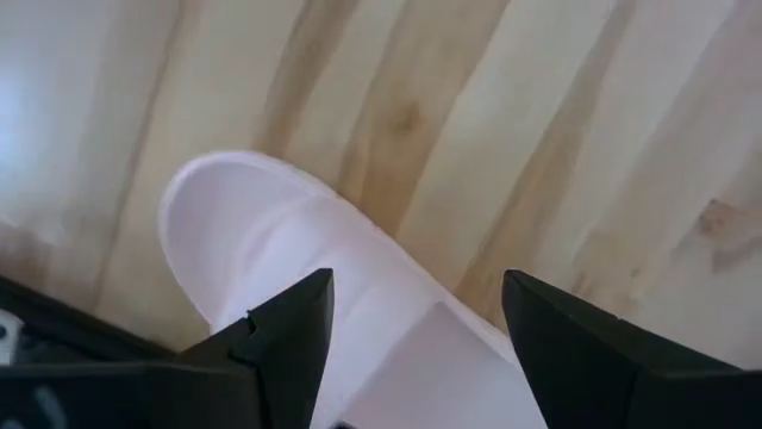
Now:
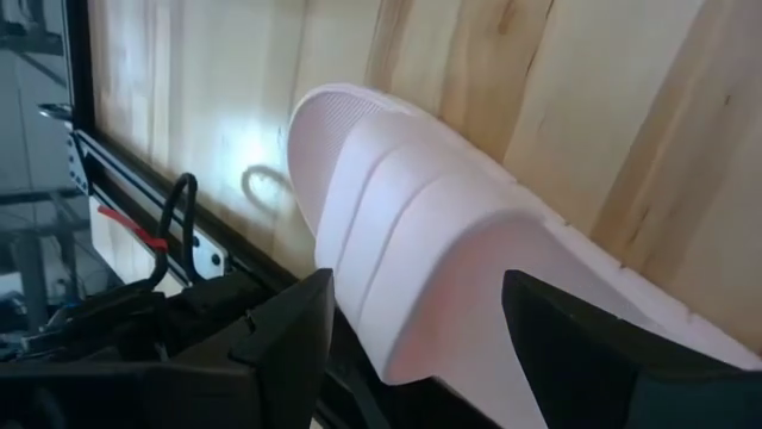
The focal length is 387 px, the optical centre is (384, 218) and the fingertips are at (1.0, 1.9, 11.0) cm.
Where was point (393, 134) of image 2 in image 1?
[323, 228]
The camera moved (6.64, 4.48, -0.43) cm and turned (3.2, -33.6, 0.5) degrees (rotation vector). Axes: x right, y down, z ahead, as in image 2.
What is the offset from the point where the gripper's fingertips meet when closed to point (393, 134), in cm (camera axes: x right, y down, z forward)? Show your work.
In image 1: (323, 228)
Lens distortion: small
Without the rotation = (323, 228) rotated by (-3.2, 33.6, -0.5) degrees = (562, 252)
Parallax in x = 562 − 393 = 169 px
Pixels from centre = 562 − 384 = 178 px
Depth = (focal length × move right − pixels from centre × move ahead) / parallax = (387 × 6.64 − 178 × (-0.43)) / 169 = (2569.68 − (-76.54)) / 169 = 2646.22 / 169 = 15.7 cm
Right of the camera = (x − centre x) × depth / focal length = (393 − 384) × 15.7 / 387 = 0.4 cm
Down from the camera = (y − centre y) × depth / focal length = (134 − 218) × 15.7 / 387 = -3.4 cm
Offset = (right, down, depth) − fingertips = (0.4, -3.4, 15.7) − (1.0, 1.9, 11.0) = (-0.6, -5.3, 4.7) cm
Between the fingers? no
